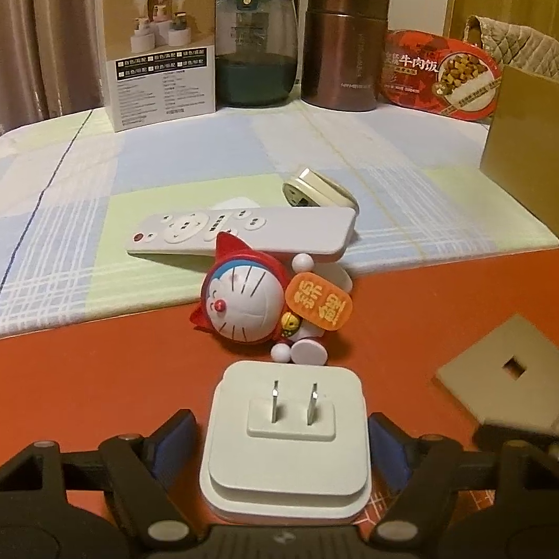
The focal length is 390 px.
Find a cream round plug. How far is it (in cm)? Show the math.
Pixel: (315, 189)
Endpoints: (282, 185), (347, 191)
Size in pixels = √((347 − 282)² + (191 − 185)²) = 65 px
Actual size ≈ 4.1 cm
Distance from the camera = focal length × actual size / size in pixels = 390 × 4.1 / 65 = 24.6 cm
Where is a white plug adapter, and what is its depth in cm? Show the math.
Pixel: (284, 454)
Endpoints: (205, 437), (369, 445)
Size in pixels = √((369 − 205)² + (445 − 437)²) = 164 px
Actual size ≈ 5.5 cm
Distance from the camera = focal length × actual size / size in pixels = 390 × 5.5 / 164 = 13.1 cm
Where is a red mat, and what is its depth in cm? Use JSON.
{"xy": [32, 391], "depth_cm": 17.1}
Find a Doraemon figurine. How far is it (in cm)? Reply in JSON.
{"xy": [260, 307], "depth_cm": 17.4}
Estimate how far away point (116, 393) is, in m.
0.175
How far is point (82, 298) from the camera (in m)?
0.214
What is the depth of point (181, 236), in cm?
22.5
